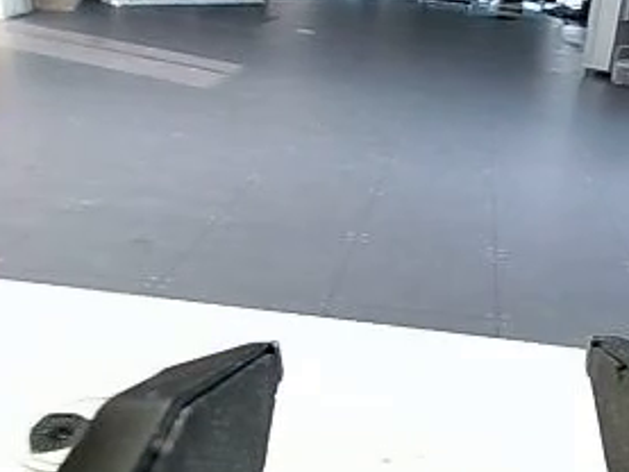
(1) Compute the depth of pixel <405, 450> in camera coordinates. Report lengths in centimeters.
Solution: 28.6 cm
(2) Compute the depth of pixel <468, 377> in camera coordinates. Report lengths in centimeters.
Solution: 33.0 cm
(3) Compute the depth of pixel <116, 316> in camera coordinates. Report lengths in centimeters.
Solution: 37.7 cm
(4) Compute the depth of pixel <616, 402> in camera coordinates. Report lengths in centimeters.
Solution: 8.2 cm
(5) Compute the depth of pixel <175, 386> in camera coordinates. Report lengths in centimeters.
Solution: 7.7 cm
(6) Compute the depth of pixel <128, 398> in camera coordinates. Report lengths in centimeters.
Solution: 7.5 cm
